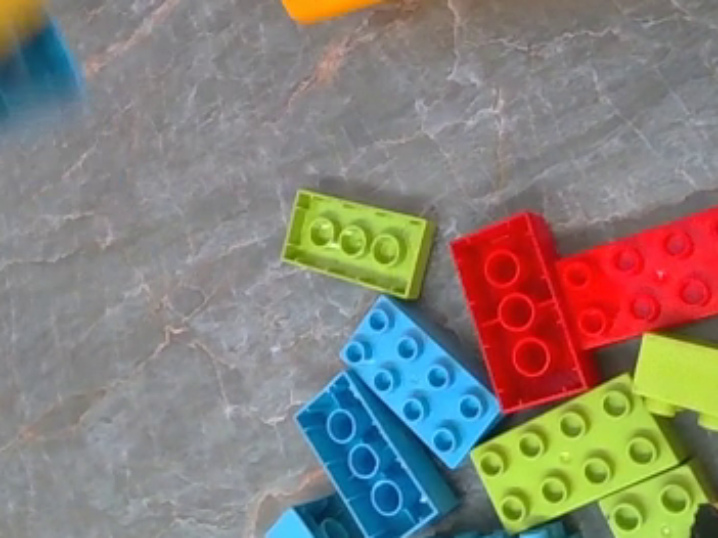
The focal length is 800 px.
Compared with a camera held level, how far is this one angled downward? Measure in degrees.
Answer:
59
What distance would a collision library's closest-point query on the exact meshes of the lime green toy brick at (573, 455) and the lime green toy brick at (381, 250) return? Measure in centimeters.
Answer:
6.2
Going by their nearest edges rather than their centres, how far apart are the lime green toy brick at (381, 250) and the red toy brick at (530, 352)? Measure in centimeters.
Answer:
1.6
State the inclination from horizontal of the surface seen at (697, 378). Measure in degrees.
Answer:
1
